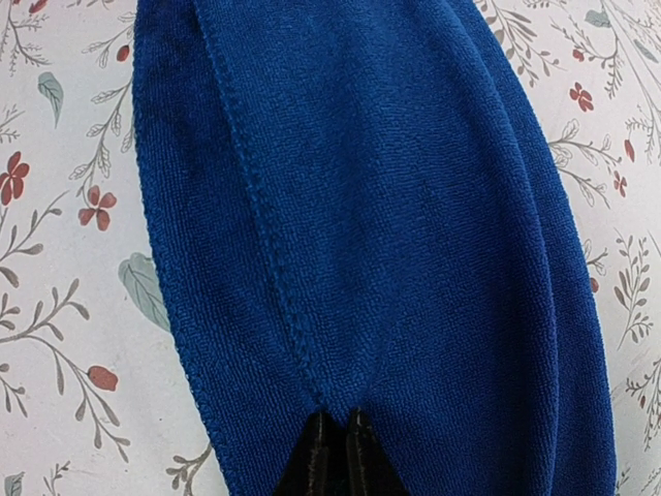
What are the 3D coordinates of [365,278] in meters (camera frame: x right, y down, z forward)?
(0.010, 0.010, 0.102)

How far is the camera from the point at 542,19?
13.7 cm

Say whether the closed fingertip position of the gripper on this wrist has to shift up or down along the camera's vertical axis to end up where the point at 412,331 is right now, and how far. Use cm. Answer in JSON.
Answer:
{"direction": "up", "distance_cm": 2.7}

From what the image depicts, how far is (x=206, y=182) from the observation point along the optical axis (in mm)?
102

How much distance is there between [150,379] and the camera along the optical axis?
9.1 cm

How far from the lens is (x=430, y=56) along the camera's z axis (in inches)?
4.57

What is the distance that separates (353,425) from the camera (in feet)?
0.27

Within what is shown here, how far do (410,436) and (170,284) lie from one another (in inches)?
3.37

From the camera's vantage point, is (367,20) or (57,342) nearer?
(57,342)

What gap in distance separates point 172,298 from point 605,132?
19.7cm

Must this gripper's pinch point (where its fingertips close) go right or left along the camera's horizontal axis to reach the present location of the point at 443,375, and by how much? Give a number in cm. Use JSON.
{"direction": "right", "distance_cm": 3.3}

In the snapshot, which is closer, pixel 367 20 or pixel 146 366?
pixel 146 366

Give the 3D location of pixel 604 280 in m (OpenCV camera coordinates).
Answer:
(0.115, 0.015, 0.117)

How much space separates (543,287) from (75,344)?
0.507ft

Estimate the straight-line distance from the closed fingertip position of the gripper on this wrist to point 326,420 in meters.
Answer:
0.003

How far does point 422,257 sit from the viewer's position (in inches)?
4.15

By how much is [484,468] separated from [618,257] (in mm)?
105

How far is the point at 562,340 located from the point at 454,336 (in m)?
0.05

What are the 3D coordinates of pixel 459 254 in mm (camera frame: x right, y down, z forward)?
(40, 3, 107)

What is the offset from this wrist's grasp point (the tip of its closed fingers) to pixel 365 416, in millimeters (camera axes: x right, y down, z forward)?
(7, -7, -7)

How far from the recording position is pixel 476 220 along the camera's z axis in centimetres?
10.9

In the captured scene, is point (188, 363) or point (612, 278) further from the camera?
point (612, 278)

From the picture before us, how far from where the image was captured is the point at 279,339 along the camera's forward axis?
9.7 centimetres

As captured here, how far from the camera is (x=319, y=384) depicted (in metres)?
0.10

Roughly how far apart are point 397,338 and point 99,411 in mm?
98
